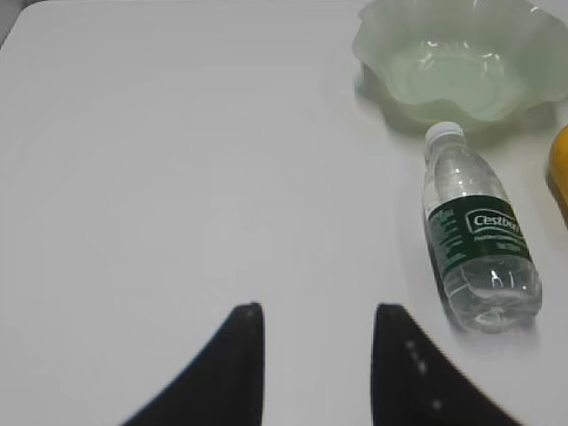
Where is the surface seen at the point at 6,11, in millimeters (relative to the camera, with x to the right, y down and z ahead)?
(-303, -221, 640)

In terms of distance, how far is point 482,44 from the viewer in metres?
0.604

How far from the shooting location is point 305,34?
0.638 meters

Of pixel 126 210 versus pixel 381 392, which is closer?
pixel 381 392

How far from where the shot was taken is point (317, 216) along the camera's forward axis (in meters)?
0.462

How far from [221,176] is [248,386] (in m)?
0.403

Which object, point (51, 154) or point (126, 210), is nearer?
point (126, 210)

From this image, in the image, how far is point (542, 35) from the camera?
1.831 ft

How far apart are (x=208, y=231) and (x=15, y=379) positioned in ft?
0.528

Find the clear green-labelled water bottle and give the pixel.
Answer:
[479, 234]

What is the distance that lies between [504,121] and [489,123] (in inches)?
1.66

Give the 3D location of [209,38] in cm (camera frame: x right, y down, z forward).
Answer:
(-8.2, -19.3, 63.4)

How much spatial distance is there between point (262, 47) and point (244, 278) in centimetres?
30.2

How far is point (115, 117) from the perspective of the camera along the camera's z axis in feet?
1.792

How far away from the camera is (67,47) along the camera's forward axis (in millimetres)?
623

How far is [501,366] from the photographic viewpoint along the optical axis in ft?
1.232

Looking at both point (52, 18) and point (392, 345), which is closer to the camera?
point (392, 345)

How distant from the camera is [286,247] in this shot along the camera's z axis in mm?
442
